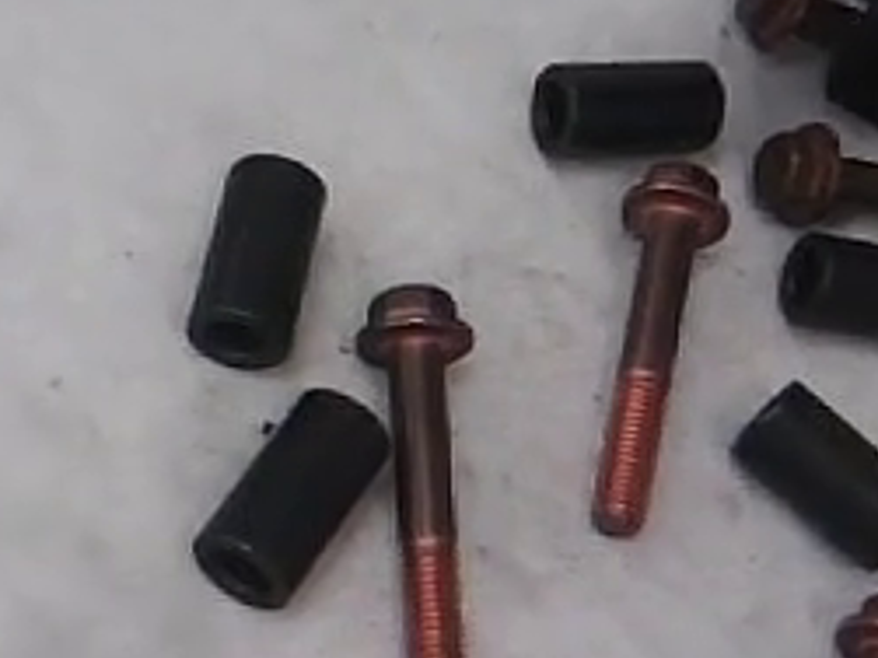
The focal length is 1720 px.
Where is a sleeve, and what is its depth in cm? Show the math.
Position in the image: (292, 495)
Edges: (224, 593), (359, 405)
Size in the image = √((359 - 224)² + (593 - 405)²) = 231 px
True size ≈ 3.7 cm
Distance from the camera = focal length · true size / size in the image = 1720 · 3.7 / 231 = 27.5 cm
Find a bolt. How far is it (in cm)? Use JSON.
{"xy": [421, 498], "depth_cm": 27.7}
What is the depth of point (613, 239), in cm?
32.1
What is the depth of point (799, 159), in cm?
32.6
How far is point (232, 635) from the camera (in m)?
0.265
